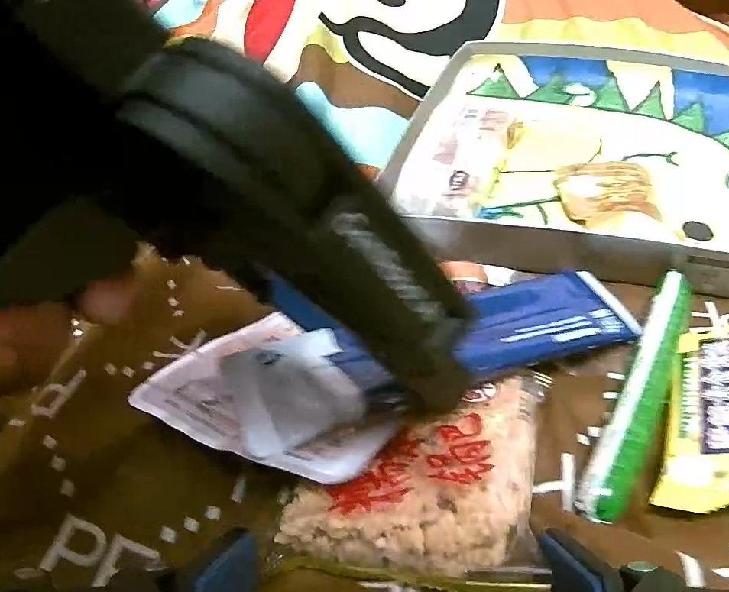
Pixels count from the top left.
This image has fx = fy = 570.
Prompt: between the surface at [4, 490] and the surface at [723, 81] which is further from camera
Response: surface at [723, 81]

Prompt: Distance from camera to the surface at [635, 114] minus distance to the surface at [21, 508]: what is it, in cm? Number only.
Response: 24.6

Prompt: I'm trying to figure out how much farther back the surface at [393, 31] is than the surface at [705, 540]. Any idea, in cm? Number only.
Response: 33.6

Prompt: What is the depth value of the surface at [202, 56], in cm? Number only.
Response: 8.4

